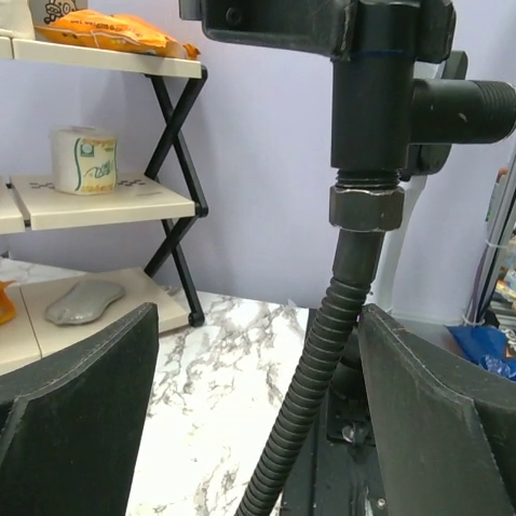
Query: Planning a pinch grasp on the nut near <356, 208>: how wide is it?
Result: ~12 millimetres
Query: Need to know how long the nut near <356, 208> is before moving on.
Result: ~21 millimetres
